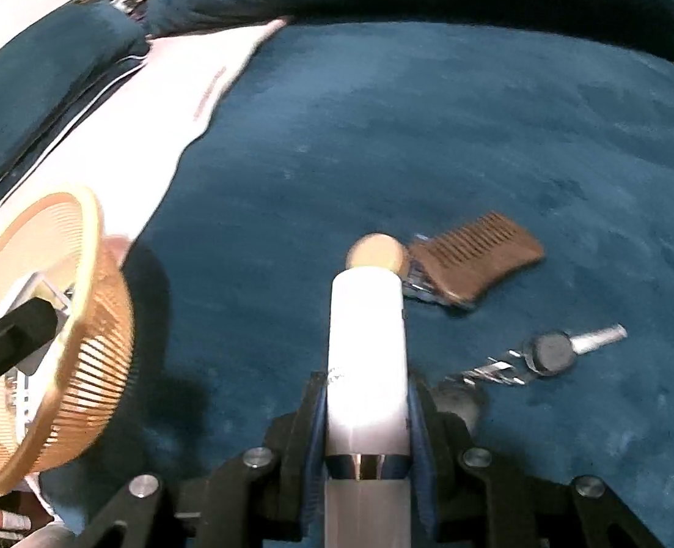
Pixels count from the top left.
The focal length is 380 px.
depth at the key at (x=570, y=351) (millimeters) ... 188
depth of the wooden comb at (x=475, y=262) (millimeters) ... 228
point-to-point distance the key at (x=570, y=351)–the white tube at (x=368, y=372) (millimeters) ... 156
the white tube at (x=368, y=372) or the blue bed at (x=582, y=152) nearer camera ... white tube
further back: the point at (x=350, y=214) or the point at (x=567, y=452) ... point at (x=350, y=214)
